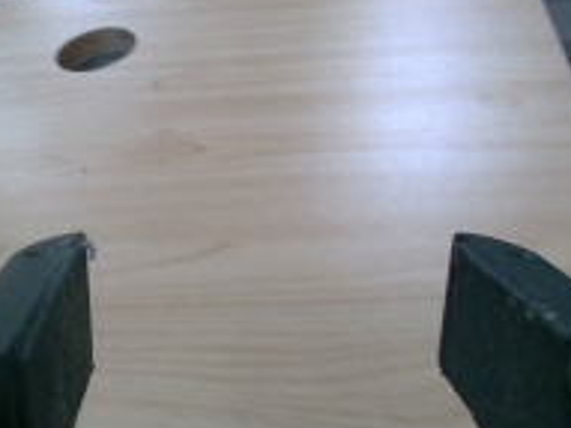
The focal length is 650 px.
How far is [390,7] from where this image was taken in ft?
1.243

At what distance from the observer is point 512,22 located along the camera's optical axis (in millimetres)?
354

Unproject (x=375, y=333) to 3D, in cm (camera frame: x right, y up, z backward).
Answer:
(3.0, -4.1, -22.3)

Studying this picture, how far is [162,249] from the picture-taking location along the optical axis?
0.259 m

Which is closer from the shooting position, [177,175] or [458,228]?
[458,228]

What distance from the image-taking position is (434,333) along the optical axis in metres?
0.221

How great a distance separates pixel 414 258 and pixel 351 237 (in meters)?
0.025

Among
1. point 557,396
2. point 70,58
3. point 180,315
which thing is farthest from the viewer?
point 70,58

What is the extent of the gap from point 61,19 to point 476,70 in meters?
0.261

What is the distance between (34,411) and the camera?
2.69 inches

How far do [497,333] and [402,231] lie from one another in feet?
0.546

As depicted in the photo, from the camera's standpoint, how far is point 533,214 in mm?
255

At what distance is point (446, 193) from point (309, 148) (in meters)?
0.065

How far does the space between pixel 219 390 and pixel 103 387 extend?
0.041 m

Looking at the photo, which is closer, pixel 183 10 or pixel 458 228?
pixel 458 228

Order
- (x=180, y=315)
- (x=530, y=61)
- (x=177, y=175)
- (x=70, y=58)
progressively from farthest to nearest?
1. (x=70, y=58)
2. (x=530, y=61)
3. (x=177, y=175)
4. (x=180, y=315)

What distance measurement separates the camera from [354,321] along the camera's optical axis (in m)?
0.227

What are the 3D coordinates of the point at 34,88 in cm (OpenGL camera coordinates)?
(-14.3, 7.2, -36.1)

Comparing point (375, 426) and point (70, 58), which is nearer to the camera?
point (375, 426)

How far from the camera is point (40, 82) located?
36.3 centimetres

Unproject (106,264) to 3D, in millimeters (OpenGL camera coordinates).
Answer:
(-73, -21, -257)

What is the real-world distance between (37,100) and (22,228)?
103mm

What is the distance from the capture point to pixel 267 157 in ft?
0.968
